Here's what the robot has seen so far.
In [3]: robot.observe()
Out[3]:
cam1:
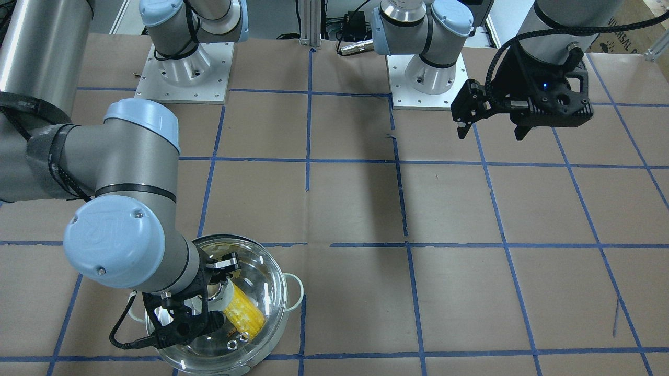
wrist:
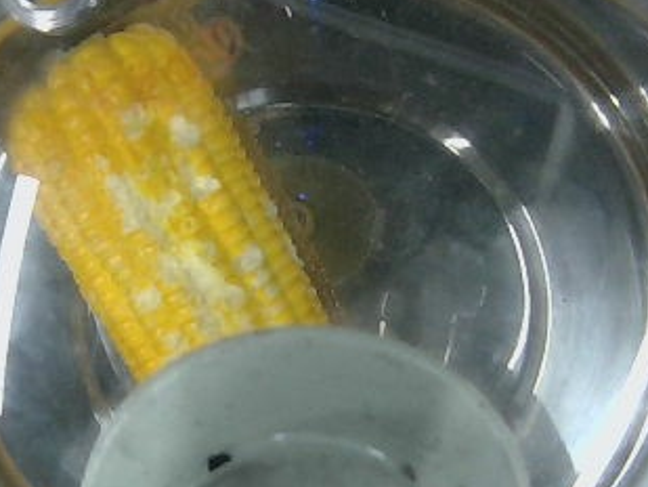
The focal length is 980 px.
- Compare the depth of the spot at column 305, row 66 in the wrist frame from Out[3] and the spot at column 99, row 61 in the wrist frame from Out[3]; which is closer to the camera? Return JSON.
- {"value": "spot at column 99, row 61 in the wrist frame from Out[3]"}
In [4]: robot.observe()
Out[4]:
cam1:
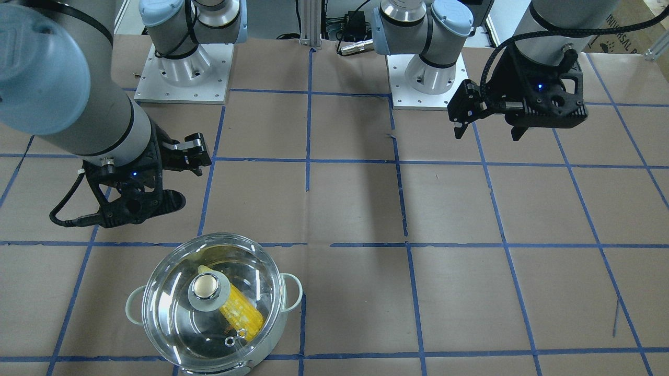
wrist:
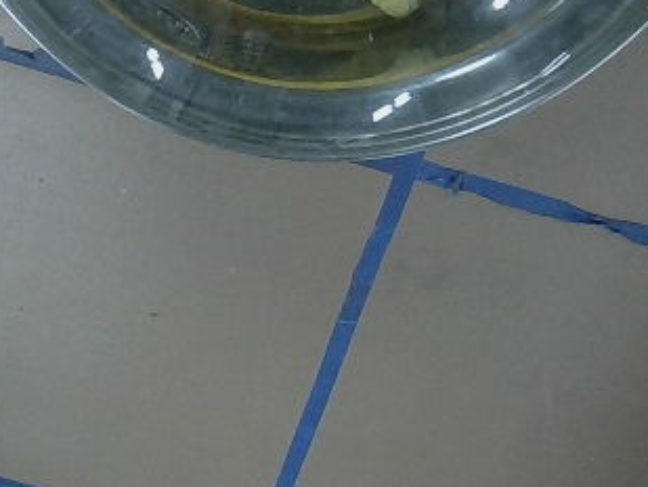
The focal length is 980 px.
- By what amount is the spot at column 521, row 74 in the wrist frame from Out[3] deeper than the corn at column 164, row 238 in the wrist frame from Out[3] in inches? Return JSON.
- {"value_in": 1.7}
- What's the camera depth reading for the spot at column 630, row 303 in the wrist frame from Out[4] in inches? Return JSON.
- {"value_in": 18.7}
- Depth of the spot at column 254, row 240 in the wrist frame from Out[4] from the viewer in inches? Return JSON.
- {"value_in": 18.1}
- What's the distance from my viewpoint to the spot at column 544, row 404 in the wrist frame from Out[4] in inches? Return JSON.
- {"value_in": 19.6}
